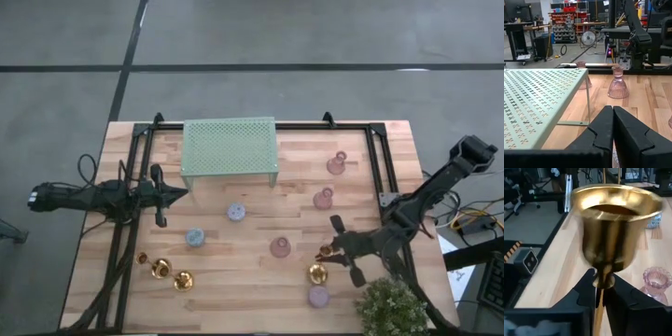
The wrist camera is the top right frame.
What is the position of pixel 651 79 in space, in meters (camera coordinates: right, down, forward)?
(0.234, -0.016, 0.646)

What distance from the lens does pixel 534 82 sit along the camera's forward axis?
305 millimetres

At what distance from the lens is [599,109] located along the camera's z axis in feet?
1.603

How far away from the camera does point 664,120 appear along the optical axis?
433 mm

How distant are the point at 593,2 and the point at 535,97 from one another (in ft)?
14.007

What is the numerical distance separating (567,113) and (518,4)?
3.818 m

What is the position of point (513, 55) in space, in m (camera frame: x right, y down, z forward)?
(-1.454, -0.559, 3.531)

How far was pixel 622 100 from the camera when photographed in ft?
1.757

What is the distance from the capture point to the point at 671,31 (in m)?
0.457

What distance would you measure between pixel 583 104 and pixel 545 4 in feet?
14.143

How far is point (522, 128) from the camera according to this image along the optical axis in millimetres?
192

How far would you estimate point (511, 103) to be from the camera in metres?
0.245

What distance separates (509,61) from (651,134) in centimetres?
371.0

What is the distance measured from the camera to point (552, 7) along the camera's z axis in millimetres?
4249

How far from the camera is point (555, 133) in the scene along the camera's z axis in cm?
41.1

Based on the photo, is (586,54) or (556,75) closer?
(556,75)

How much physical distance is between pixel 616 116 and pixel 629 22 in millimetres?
639

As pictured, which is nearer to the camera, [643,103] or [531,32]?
[643,103]

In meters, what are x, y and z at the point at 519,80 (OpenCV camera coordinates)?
(-0.121, -0.006, 0.319)

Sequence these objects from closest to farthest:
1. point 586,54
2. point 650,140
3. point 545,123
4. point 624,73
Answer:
point 650,140 < point 545,123 < point 624,73 < point 586,54

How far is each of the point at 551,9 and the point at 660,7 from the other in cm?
426.7

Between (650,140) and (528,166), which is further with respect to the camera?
(650,140)

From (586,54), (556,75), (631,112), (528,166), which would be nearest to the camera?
(528,166)
